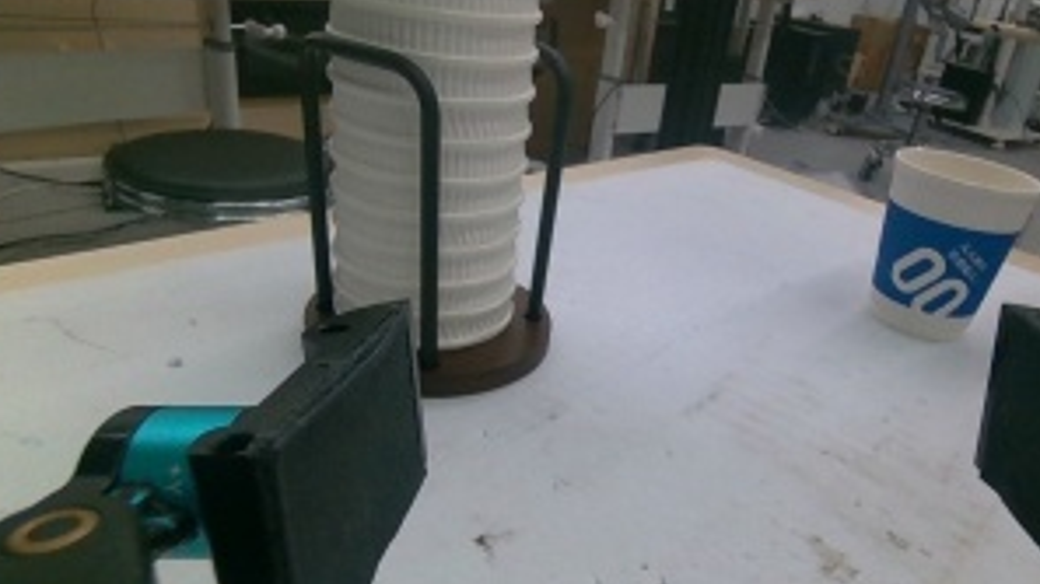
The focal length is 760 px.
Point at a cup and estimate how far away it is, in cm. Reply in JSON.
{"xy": [961, 204], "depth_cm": 38.3}
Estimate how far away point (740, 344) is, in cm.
38.7
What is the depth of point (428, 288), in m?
0.286
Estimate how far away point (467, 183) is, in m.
0.285
